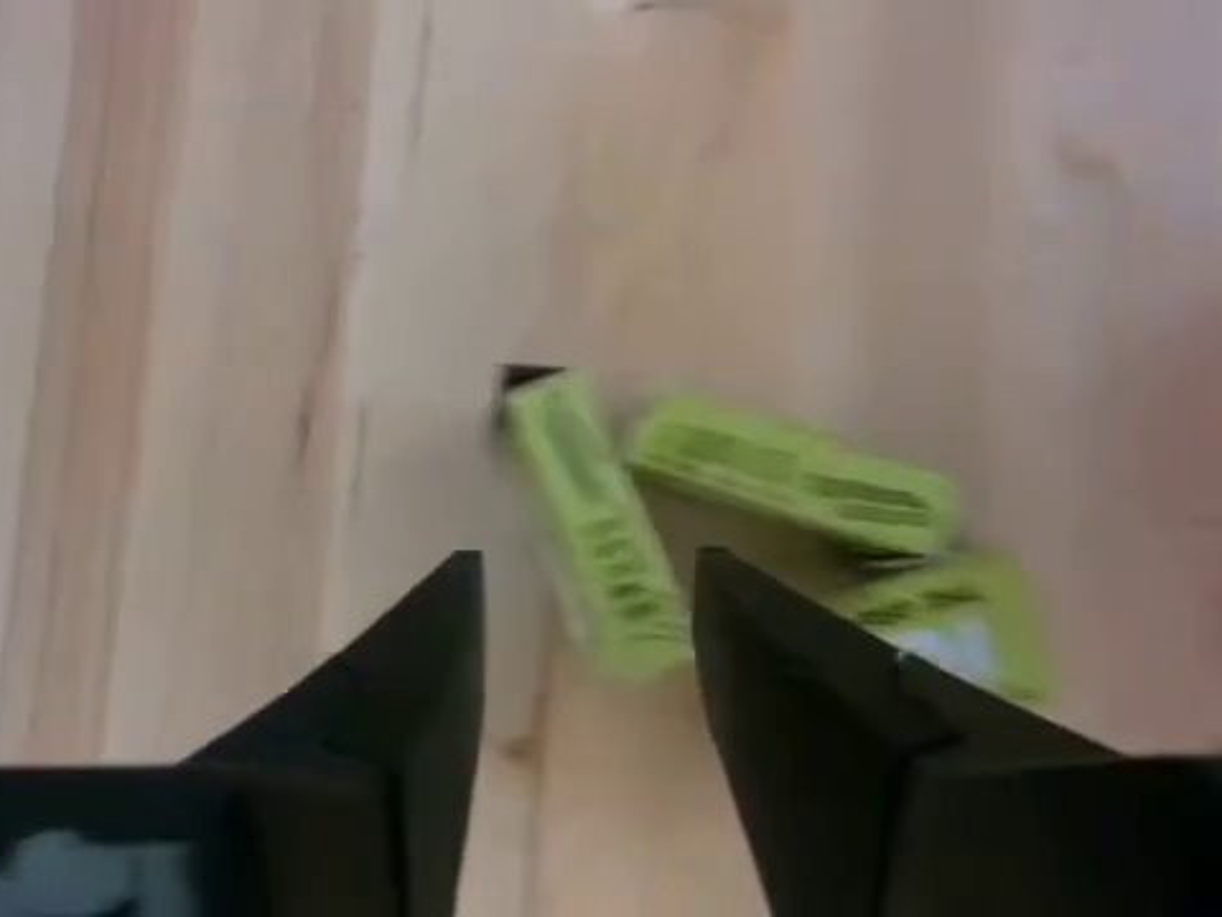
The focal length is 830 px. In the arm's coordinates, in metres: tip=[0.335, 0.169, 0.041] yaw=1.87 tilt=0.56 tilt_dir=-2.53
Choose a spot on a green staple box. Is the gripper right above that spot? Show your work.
Green staple box: pixel (625, 610)
Spot straight below the gripper: (625, 599)
Gap right in the picture ~ -0.001 m
Gap up in the picture ~ -0.002 m
Picture right, in the arm's axes = (cos(yaw), sin(yaw)) = (cos(1.87), sin(1.87)) = (-0.295, 0.956)
Picture up, in the arm's axes = (-sin(yaw), cos(yaw)) = (-0.956, -0.295)
Move = gap right * picture right + gap up * picture up = -0.001 * (-0.295, 0.956) + (-0.002) * (-0.956, -0.295) = (0.002, 0.000) m
Target = tip + move = (0.335, 0.169) + (0.002, 0.000) = (0.337, 0.169) m
Distance to move = sqrt(0.002**2 + 0.000**2) = 0.002 m
Lined up (within 0.02 m)? 0.002 < 0.02, so yes
